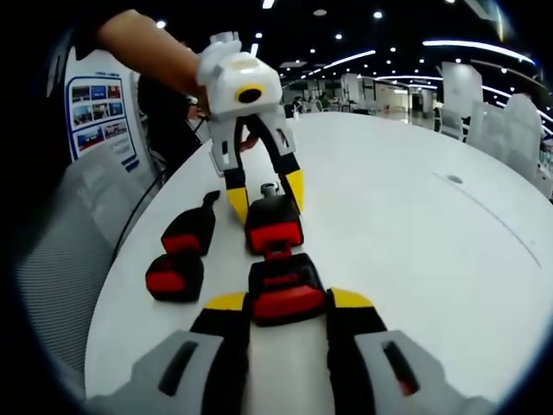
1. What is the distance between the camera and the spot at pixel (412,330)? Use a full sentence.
The depth of the spot at pixel (412,330) is 0.083 metres.
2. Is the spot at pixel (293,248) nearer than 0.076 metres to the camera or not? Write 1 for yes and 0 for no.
0
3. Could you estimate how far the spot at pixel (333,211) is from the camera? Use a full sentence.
The spot at pixel (333,211) sits 0.215 metres from the camera.
